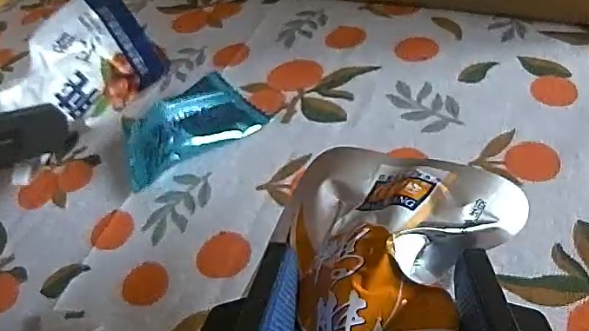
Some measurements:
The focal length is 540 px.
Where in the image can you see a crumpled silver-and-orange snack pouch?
(389, 266)
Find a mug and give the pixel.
No mug in view
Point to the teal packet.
(185, 129)
